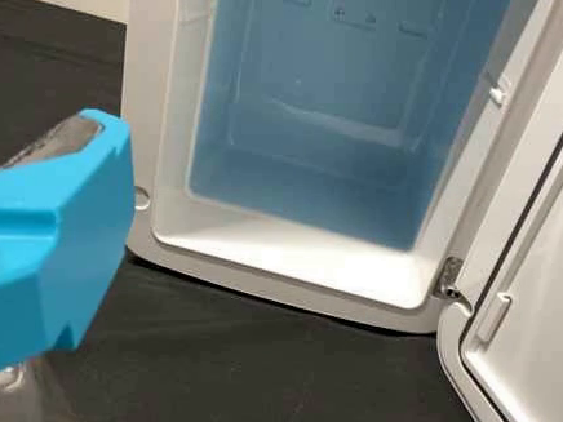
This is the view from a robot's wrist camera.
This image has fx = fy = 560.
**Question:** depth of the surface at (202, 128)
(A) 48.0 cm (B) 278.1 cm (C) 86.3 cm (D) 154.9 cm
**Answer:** A

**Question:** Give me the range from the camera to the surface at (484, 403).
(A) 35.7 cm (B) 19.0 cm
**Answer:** A

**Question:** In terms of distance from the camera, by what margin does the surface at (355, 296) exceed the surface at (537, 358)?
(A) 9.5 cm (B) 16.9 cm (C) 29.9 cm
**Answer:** A

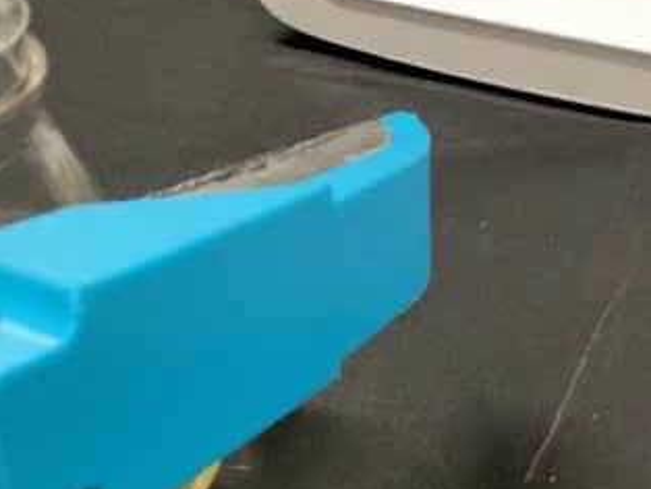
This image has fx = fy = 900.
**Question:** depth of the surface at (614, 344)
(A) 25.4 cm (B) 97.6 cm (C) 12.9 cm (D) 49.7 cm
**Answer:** A

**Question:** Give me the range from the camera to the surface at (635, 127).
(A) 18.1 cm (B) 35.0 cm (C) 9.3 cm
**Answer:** B

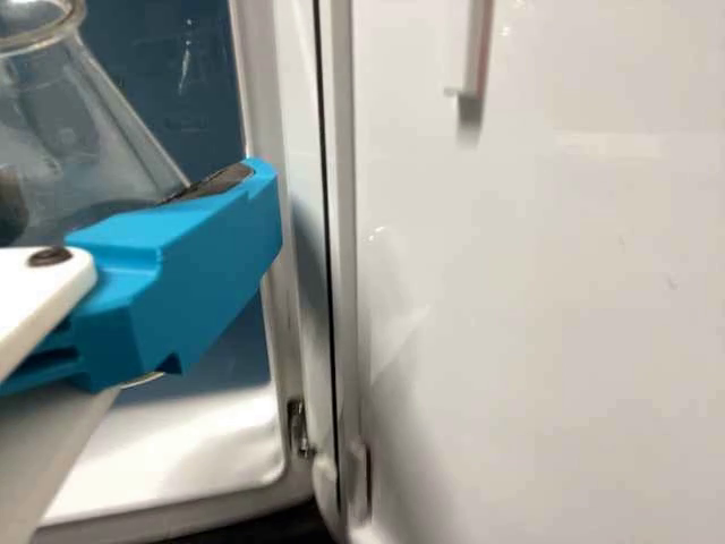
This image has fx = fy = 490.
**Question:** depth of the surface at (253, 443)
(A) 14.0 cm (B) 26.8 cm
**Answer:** B

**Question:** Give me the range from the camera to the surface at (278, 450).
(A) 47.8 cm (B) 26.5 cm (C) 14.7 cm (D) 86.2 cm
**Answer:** B

